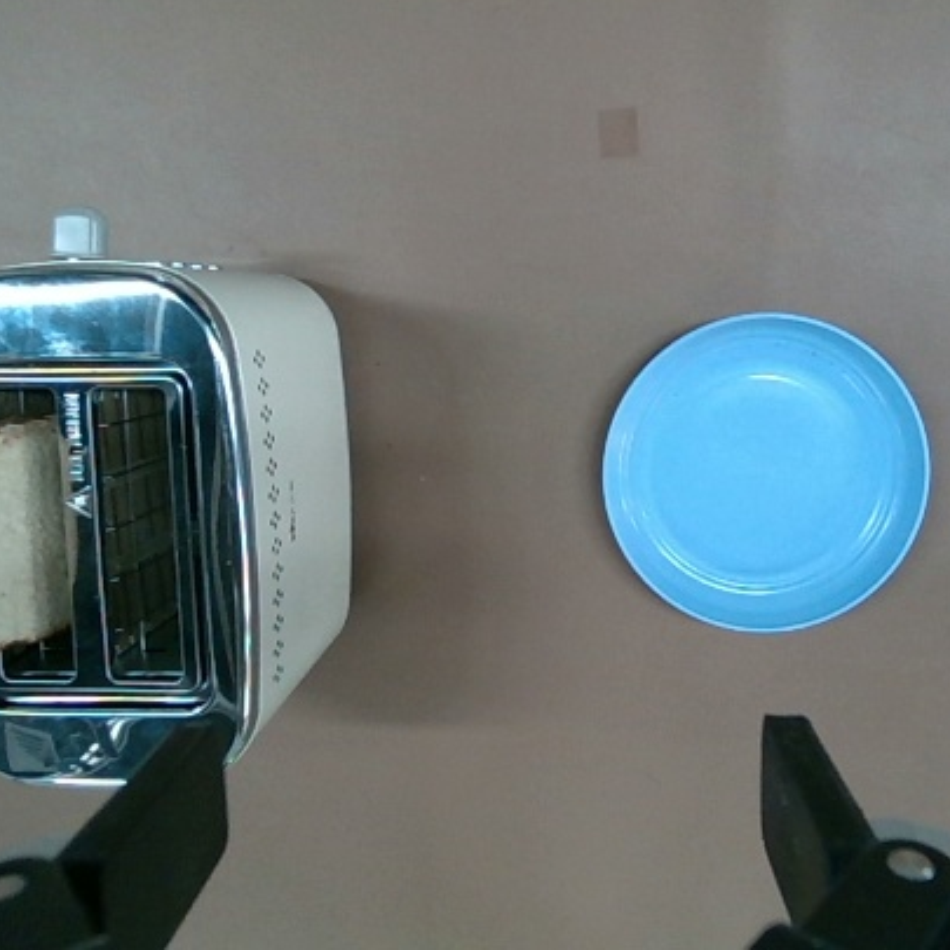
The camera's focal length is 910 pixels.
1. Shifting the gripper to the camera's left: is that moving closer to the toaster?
yes
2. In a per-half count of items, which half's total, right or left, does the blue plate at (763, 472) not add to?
left
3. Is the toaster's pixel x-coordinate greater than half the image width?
no
